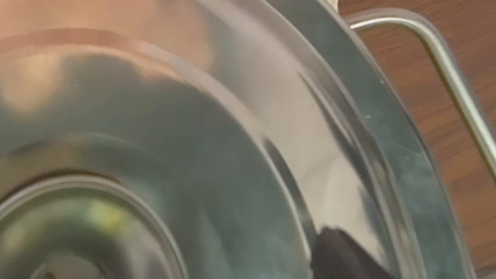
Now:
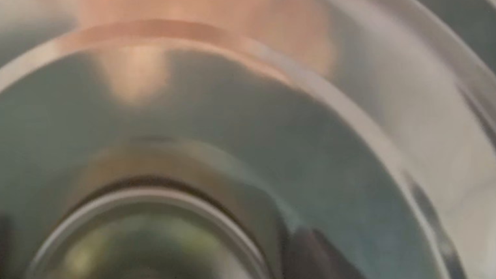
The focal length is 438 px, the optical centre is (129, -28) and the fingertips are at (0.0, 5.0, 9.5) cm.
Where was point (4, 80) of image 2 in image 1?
out of view
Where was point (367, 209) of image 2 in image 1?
[242, 176]
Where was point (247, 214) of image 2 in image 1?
[148, 190]
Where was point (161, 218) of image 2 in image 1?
[76, 202]
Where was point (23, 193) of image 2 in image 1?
out of view
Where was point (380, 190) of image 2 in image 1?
[250, 160]
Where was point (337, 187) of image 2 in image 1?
[219, 161]
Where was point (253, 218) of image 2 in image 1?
[153, 193]
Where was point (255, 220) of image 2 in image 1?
[155, 194]
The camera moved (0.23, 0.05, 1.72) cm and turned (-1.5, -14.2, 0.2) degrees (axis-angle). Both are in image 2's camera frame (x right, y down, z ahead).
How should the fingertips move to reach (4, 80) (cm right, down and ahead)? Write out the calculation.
Same point in image 1: out of view, so can't triangulate
Depth: about 12.1 cm
Right of the camera: about -3.5 cm
Down from the camera: about 2.8 cm
From the fingertips = (right, down, depth) - fingertips = (-3.5, 2.8, 12.1) - (0.0, 5.0, 9.5) = (-3.5, -2.2, 2.6) cm
Is that point where the fingertips would close? no
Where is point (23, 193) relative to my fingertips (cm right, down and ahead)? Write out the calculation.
Same point in image 1: out of view, so can't triangulate
Depth: about 10.9 cm
Right of the camera: about -2.7 cm
Down from the camera: about 5.1 cm
From the fingertips = (right, down, depth) - fingertips = (-2.7, 5.1, 10.9) - (0.0, 5.0, 9.5) = (-2.7, 0.1, 1.4) cm
Is that point where the fingertips would close? maybe
